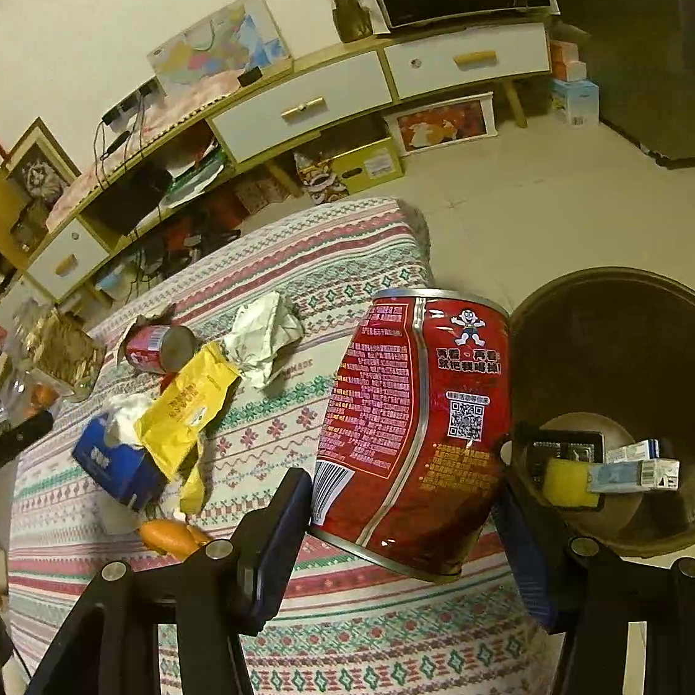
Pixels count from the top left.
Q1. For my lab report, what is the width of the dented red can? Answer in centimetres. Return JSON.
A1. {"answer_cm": 5.1}

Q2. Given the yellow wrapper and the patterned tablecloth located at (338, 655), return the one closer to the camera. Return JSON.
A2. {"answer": "patterned tablecloth"}

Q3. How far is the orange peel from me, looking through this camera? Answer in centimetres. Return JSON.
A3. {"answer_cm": 23.8}

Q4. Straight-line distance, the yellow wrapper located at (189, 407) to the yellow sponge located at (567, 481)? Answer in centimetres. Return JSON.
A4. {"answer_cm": 45.7}

